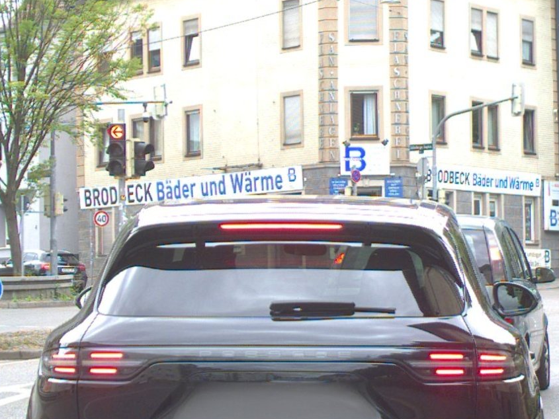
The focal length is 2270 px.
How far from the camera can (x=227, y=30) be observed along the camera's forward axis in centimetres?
7969

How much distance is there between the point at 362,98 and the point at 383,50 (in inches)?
66.9

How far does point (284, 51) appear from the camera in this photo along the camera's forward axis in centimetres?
7691

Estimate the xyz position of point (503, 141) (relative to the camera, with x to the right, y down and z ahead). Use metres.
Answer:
(7.76, -2.35, 78.68)

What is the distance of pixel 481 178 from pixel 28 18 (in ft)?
74.6

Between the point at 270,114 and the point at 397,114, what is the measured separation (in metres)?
5.35

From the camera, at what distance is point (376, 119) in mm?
79394

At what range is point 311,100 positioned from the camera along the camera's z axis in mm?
75769

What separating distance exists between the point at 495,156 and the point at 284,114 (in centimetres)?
751

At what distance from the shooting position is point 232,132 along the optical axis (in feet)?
260

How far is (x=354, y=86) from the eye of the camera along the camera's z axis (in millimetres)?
74002

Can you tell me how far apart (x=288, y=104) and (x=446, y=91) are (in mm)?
5361

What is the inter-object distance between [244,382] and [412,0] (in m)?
67.0

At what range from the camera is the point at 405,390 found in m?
7.98

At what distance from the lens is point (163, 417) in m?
7.89

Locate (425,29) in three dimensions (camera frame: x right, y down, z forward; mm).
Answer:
(4783, -5855, 74262)

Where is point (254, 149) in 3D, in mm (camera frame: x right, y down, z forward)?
(-871, -2041, 78260)

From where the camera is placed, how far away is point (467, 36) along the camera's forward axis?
76657 millimetres
